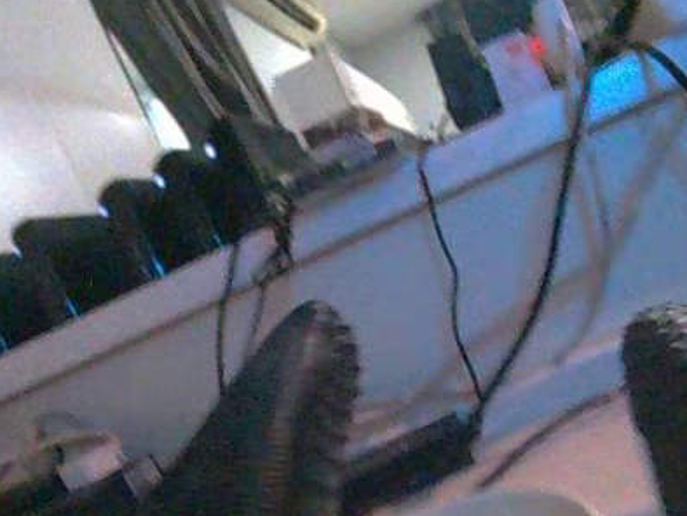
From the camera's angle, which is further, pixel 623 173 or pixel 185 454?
pixel 623 173

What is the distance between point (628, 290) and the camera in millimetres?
522

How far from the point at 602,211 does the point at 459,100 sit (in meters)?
0.157

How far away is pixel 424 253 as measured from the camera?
21.72 inches

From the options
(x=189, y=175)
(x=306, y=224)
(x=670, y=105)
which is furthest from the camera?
(x=189, y=175)

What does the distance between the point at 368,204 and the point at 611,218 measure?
0.187m

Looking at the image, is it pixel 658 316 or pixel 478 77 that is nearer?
pixel 658 316

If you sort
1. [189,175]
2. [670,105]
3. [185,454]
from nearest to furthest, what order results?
1. [185,454]
2. [670,105]
3. [189,175]

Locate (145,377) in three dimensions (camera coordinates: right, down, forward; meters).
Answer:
(-0.174, 0.107, 0.645)

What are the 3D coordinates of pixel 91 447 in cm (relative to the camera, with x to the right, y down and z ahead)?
(-22.6, 17.2, 66.0)

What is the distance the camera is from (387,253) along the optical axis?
56.0 centimetres

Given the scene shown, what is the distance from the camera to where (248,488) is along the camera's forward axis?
0.067 meters

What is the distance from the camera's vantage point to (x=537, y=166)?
51.6cm

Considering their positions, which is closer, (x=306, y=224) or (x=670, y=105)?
(x=670, y=105)

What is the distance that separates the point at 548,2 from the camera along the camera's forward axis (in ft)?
1.718

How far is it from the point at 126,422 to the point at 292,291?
207mm

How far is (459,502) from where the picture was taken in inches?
12.33

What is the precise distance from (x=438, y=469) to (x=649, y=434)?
1.491 ft

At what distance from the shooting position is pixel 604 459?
43.3 cm

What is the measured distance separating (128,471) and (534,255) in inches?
14.60

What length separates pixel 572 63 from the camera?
0.507 m

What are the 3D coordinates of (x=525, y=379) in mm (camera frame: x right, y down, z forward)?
(147, 99, 553)

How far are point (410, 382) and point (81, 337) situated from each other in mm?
301
